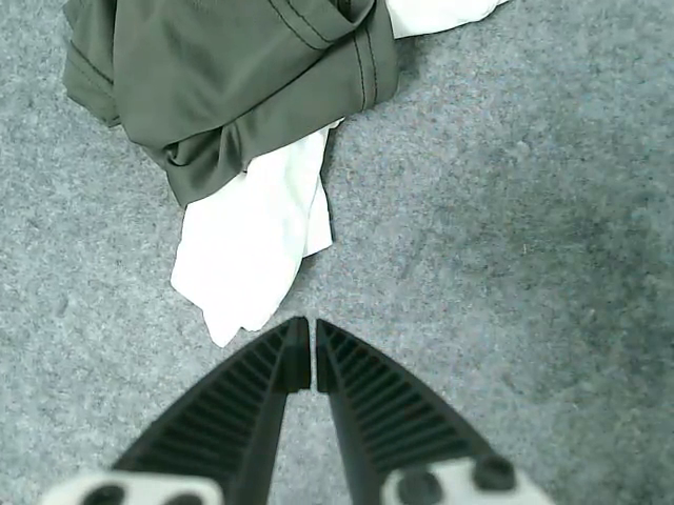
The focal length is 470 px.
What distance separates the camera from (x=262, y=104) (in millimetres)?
219

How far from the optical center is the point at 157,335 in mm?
273

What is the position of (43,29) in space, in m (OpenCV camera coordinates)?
(-0.170, -0.130, 0.276)

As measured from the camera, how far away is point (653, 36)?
24.8 centimetres

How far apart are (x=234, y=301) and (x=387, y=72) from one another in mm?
132

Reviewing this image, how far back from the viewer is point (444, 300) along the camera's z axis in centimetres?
25.7

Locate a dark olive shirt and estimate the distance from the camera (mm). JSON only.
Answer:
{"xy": [233, 74], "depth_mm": 208}

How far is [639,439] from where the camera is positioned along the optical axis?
0.813 ft

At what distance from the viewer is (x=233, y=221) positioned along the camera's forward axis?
23.9 cm

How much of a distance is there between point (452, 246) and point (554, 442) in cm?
11.6

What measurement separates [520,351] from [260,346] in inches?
7.13

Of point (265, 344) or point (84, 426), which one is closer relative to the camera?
point (265, 344)

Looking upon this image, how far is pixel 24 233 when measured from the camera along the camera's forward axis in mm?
280

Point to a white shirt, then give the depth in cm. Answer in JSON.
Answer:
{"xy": [258, 237], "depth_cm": 23.8}

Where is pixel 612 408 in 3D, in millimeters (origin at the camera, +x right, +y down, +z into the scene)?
(145, 81, 249)

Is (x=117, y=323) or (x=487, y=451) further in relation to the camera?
(x=117, y=323)

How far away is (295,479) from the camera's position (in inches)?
10.40

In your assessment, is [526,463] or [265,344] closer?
[265,344]

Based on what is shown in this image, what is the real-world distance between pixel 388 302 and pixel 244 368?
159 mm
